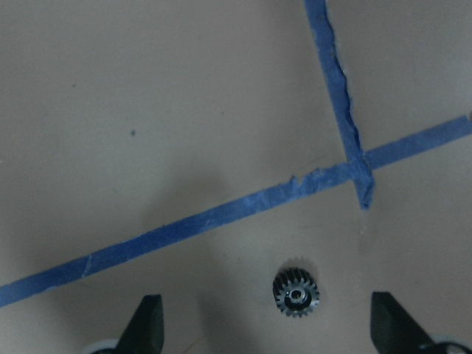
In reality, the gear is 0.022m wide.
